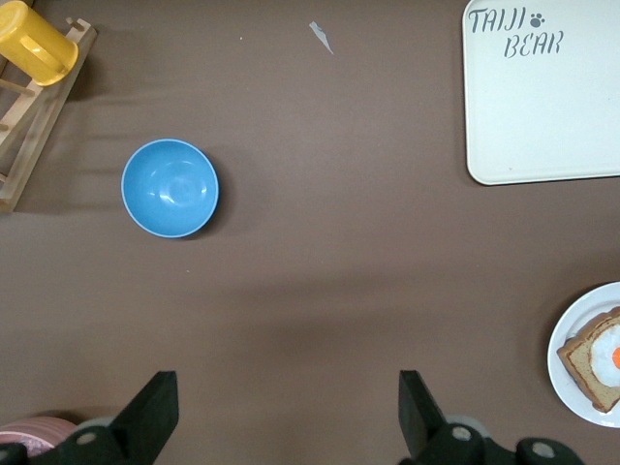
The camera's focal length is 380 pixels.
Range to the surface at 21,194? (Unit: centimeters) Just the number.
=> 56.4
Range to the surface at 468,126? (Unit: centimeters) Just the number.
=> 54.1
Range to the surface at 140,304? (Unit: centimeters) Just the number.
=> 57.9
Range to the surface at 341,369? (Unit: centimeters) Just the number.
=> 58.3
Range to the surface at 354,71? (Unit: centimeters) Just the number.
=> 53.7
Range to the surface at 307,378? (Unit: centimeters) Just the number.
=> 58.6
